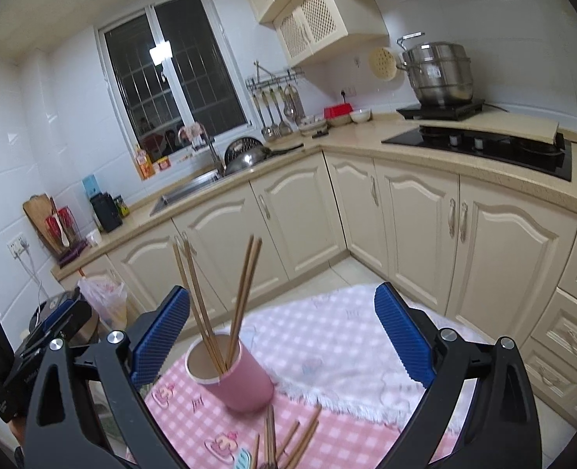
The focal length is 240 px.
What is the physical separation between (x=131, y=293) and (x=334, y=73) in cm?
203.8

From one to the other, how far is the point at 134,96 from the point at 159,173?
2.051 ft

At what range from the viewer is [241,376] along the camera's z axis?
240 mm

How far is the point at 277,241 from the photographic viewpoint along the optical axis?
1.333 m

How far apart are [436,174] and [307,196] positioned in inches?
29.92

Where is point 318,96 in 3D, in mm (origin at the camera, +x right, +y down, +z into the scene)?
(245, -1075, 1663)

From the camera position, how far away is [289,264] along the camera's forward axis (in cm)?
142.6

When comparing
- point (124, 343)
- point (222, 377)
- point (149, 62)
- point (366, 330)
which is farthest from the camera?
point (149, 62)

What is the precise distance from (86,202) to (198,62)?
4.153 feet

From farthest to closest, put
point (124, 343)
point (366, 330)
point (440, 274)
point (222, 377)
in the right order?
1. point (440, 274)
2. point (366, 330)
3. point (222, 377)
4. point (124, 343)

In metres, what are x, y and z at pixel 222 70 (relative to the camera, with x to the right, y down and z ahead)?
(-0.483, -1.194, 1.416)

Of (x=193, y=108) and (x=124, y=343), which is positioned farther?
(x=193, y=108)

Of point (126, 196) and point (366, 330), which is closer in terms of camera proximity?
point (366, 330)

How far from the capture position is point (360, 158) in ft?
3.173

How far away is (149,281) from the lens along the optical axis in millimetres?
1126

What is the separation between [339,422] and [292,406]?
0.068 m

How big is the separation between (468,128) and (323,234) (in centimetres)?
102.2

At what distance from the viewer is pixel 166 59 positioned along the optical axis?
1.220m

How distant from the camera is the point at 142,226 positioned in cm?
101.7

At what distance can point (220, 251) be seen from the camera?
48.18 inches

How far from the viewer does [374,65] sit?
1.129 meters

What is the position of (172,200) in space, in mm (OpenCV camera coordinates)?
(-687, -195, 1294)
